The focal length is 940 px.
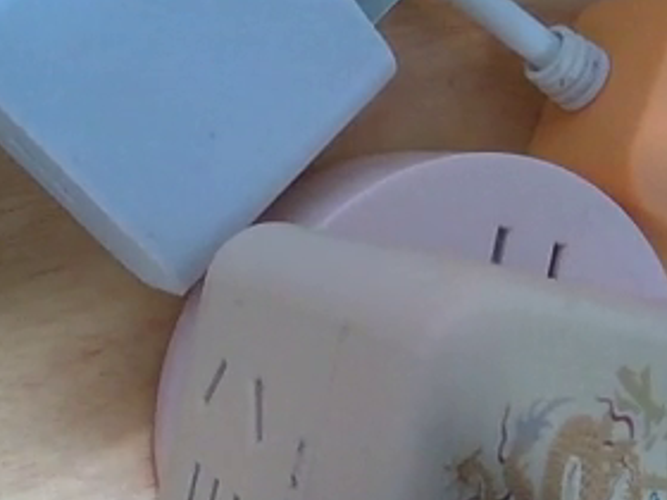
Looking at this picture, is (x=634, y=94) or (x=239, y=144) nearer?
(x=239, y=144)

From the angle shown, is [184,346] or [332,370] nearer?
[332,370]

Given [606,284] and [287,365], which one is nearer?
[287,365]

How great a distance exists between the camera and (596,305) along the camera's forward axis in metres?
0.091

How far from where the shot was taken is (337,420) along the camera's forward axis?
0.091 m

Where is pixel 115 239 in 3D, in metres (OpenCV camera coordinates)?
(-0.031, -0.001, 0.136)

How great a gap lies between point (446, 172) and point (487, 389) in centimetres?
7.3

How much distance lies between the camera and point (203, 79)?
0.439 feet

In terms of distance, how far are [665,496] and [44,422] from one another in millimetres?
102

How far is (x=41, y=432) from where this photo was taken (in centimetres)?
15.4

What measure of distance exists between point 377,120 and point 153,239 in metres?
0.061

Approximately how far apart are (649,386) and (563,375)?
1.2cm

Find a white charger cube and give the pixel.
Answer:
[156, 41]

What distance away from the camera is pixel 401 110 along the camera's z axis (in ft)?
0.592

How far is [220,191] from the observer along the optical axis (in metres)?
0.136

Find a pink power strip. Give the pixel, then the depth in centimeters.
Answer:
[530, 222], 16.0 centimeters

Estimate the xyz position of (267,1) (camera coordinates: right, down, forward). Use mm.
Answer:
(-9, -36, 138)

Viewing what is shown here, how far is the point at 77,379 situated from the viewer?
156 millimetres

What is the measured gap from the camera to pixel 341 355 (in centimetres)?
9.3
